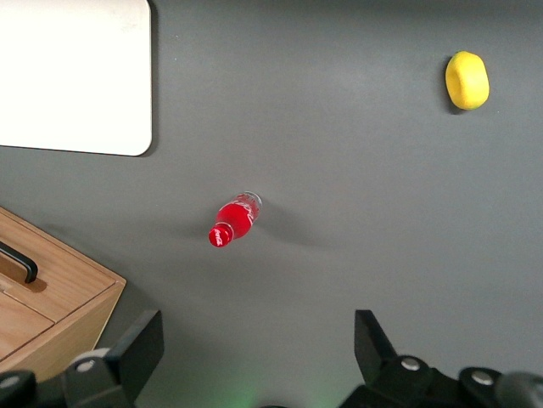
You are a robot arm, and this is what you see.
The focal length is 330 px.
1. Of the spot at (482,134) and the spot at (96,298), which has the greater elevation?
It's the spot at (96,298).
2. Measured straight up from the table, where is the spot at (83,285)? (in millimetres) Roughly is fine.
Its height is 78 millimeters.
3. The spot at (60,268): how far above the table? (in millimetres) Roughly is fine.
It's 70 millimeters up.
